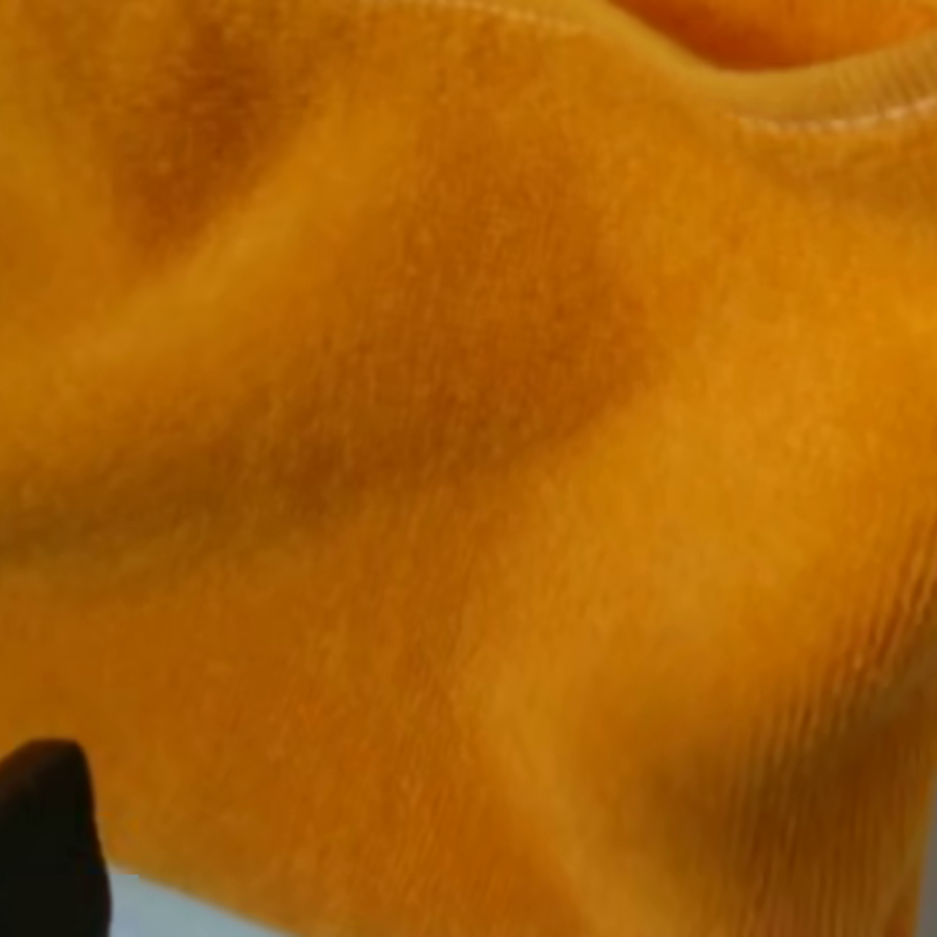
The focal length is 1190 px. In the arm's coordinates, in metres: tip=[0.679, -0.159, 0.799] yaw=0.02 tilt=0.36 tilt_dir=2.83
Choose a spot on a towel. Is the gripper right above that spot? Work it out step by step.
Towel: at (485, 438)
Going straight down, the gripper lands at: (630, 613)
Error right in the picture ≈ -0.026 m
Error up in the picture ≈ 0.019 m
Picture right, in the arm's axes = (cos(yaw), sin(yaw)) = (cos(0.02), sin(0.02)) = (1.000, 0.020)
Picture up, in the arm's axes = (-sin(yaw), cos(yaw)) = (-0.020, 1.000)
Move = error right * picture right + error up * picture up = -0.026 * (1.000, 0.020) + 0.019 * (-0.020, 1.000) = (-0.026, 0.018) m
Target = tip + move = (0.679, -0.159) + (-0.026, 0.018) = (0.653, -0.141) m
Distance to move = sqrt((-0.026)^2 + 0.018^2) = 0.032 m
Lined up (within 0.02 m)? 0.032 >= 0.02, so no
